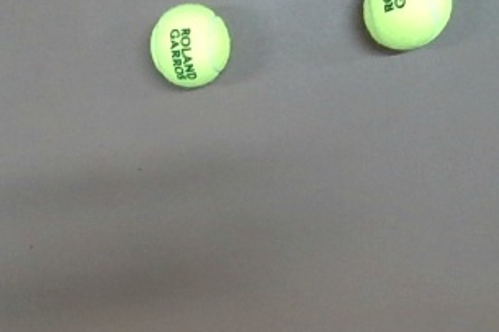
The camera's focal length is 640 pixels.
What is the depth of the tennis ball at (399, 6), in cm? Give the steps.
True span ≈ 6.6 cm
Edge pixels: (364, 6), (450, 6)
Span in the image = 450 - 364 = 86 px
Depth = focal length * true span / span in the image = 640 * 6.6 / 86 = 49.1 cm
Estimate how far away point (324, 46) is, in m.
0.561
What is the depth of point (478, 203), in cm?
58.4
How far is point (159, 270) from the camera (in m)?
0.629
